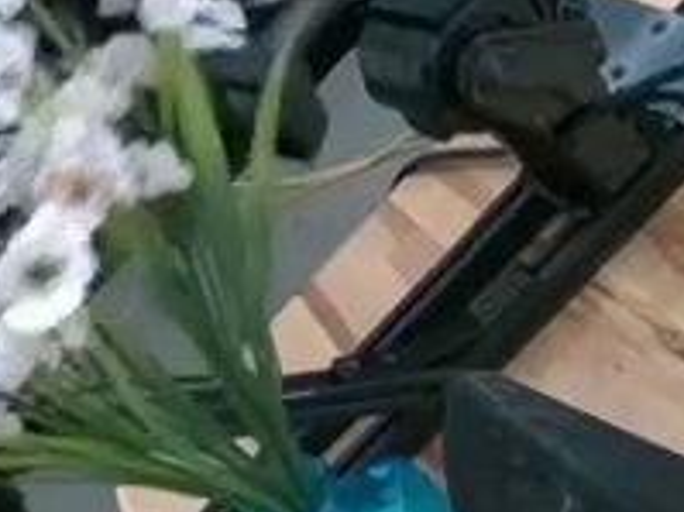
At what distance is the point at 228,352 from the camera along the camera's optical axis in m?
0.372

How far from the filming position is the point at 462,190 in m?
0.698

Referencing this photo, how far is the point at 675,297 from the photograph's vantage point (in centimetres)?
54.9

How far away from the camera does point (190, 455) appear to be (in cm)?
39.1

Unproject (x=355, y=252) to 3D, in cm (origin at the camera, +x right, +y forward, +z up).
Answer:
(0.4, 73.8, 0.3)

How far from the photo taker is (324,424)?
0.575 metres

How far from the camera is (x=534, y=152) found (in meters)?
0.570

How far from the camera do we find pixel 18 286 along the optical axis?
1.125 ft

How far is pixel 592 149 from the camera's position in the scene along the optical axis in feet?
1.855

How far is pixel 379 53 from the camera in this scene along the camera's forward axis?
1.763 feet
